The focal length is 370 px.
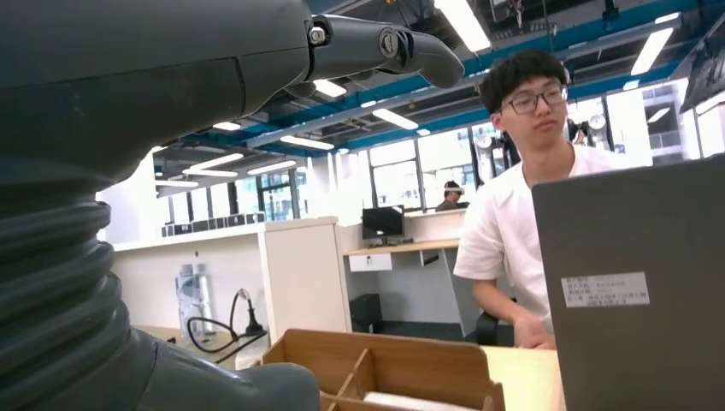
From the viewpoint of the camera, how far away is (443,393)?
0.279 m

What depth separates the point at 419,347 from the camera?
287mm

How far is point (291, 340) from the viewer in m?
0.349

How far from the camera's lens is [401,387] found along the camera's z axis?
0.297 m
